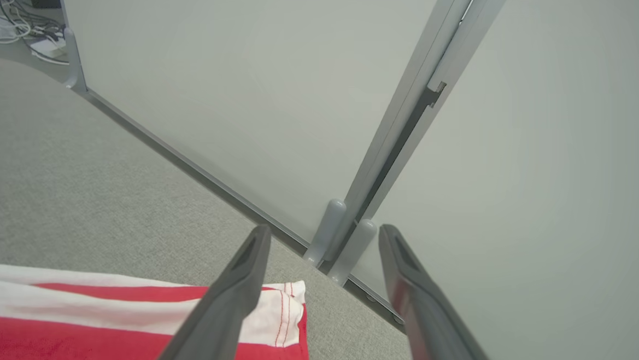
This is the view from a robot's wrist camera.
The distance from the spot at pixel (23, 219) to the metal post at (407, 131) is 443 millimetres.
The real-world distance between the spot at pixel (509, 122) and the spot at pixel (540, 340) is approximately 369 millimetres.
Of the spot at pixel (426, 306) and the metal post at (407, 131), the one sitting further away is the metal post at (407, 131).
